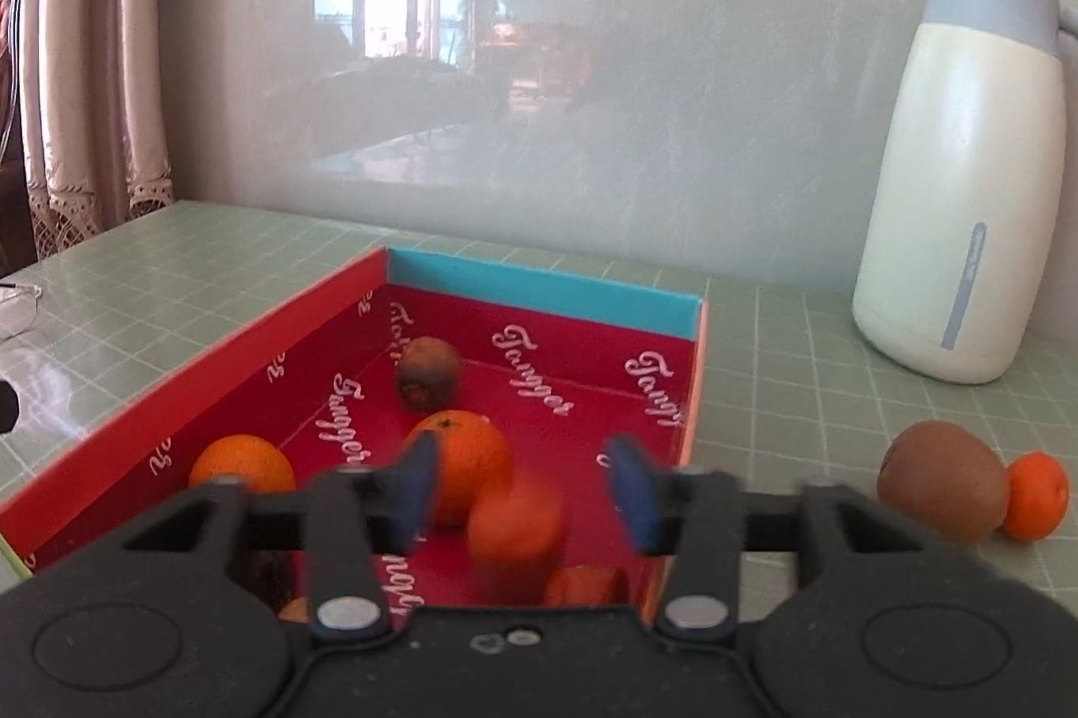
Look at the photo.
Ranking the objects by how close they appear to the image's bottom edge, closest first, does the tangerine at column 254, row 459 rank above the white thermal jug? yes
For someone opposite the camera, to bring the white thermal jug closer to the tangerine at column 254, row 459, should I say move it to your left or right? right
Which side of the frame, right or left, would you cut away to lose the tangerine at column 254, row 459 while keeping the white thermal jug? left
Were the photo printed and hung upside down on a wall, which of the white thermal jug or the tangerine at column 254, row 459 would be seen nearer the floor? the white thermal jug
